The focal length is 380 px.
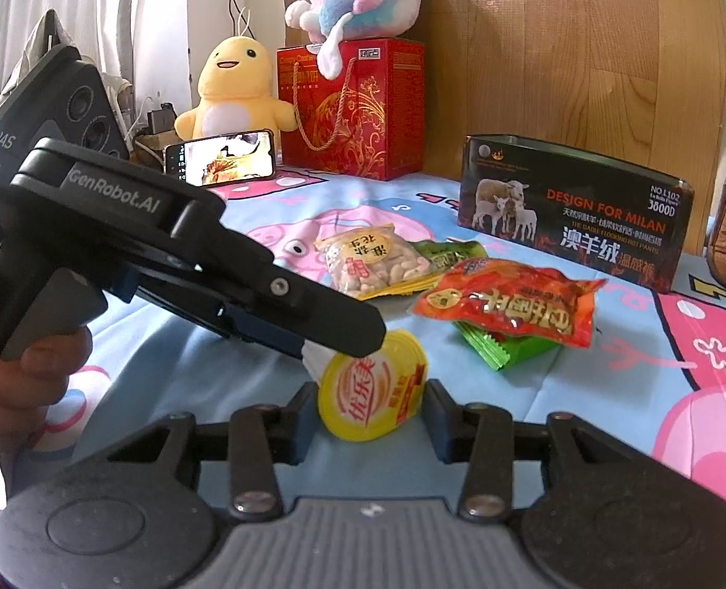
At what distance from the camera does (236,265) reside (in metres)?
0.101

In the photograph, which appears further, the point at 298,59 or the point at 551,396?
the point at 298,59

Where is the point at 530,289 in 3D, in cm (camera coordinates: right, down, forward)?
(8.2, -0.3, 18.0)

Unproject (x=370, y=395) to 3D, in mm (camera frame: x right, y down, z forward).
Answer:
(2, 34, 127)

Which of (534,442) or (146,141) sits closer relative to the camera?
(534,442)

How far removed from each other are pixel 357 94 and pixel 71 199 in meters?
0.456

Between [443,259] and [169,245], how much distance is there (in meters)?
0.189

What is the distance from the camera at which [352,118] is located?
48.4 centimetres

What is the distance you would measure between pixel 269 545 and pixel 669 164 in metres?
0.514

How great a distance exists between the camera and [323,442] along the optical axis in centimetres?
13.8

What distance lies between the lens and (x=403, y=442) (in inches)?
5.37

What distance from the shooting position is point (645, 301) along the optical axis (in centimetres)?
22.4

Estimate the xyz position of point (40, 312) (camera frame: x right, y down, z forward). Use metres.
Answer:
(-0.112, 0.006, 0.101)

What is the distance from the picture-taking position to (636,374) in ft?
0.531

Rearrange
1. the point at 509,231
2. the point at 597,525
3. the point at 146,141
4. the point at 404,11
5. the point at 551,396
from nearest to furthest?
the point at 597,525
the point at 551,396
the point at 509,231
the point at 404,11
the point at 146,141

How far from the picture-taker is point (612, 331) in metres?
0.195

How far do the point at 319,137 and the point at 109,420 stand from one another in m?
0.481

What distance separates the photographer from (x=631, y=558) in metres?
0.036

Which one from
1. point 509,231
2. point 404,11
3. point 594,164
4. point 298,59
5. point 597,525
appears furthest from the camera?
point 298,59

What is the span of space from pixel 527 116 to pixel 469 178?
0.710ft

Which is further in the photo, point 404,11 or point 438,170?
point 438,170

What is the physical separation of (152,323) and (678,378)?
30.7 cm

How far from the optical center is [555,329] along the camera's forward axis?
158 mm
